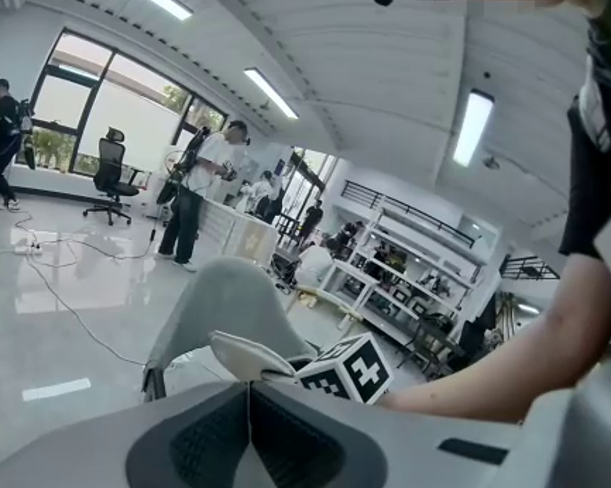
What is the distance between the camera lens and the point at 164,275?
1617 millimetres

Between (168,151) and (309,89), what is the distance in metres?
2.52

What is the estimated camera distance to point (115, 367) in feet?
2.02

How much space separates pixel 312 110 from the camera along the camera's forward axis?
10.594 ft

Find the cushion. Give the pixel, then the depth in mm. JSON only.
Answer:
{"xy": [249, 356], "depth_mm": 314}

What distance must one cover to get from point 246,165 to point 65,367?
462.6cm

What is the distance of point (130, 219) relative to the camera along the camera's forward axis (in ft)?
7.59

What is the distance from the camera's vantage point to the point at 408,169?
391.0cm

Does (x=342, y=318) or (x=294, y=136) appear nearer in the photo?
(x=342, y=318)

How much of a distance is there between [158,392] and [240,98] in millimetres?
5004

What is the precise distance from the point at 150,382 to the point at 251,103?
4999 mm

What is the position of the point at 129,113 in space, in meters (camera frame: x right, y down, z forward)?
(-2.675, -2.333, 2.544)

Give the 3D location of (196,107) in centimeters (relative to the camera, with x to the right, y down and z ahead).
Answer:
(-192.1, -275.9, 354.8)

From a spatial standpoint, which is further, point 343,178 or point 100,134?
point 343,178

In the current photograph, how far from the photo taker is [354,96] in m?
2.75

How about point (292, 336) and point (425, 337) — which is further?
point (425, 337)

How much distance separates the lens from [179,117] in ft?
11.01

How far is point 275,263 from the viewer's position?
12.553 feet

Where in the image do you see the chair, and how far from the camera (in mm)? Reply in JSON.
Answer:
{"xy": [218, 305], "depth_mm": 515}
